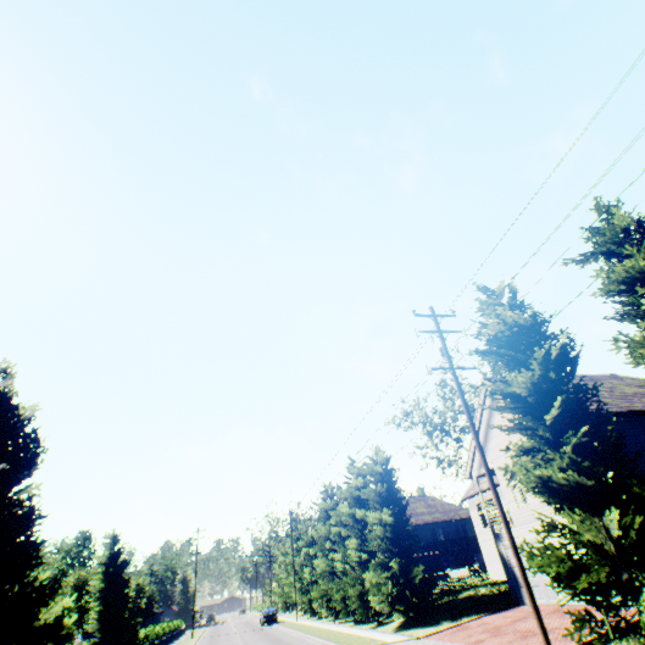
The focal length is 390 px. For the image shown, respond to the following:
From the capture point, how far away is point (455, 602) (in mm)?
24398

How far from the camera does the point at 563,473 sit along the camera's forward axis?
39.9 ft

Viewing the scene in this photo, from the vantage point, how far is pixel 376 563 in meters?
25.6

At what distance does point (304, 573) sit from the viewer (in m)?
49.2

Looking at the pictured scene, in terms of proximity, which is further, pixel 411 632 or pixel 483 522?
pixel 483 522

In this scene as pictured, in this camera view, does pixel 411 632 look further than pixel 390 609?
No

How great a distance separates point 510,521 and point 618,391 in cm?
954

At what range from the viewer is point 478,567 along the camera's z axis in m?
46.8

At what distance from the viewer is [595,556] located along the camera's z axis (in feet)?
33.7

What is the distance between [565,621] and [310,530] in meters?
39.3

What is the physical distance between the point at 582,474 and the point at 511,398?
3.05 m

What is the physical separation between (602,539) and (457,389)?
5.96 m

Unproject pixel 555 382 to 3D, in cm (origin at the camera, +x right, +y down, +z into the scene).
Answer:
(799, 203, 1316)

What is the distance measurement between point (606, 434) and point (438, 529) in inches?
2158

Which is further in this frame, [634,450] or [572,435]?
[634,450]

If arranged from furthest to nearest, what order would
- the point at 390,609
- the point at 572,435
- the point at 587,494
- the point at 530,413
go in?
the point at 390,609 > the point at 530,413 > the point at 572,435 > the point at 587,494

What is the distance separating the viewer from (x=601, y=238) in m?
11.0

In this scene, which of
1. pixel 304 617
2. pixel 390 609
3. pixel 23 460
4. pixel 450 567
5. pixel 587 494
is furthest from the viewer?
pixel 450 567

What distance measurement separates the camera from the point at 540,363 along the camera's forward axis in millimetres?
13291

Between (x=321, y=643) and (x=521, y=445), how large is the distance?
21216 millimetres

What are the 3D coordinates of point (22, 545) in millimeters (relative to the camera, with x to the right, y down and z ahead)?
(-13079, 9734, 18008)

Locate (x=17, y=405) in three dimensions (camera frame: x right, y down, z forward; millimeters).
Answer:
(-14683, 3971, 19599)

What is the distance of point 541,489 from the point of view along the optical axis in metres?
12.5
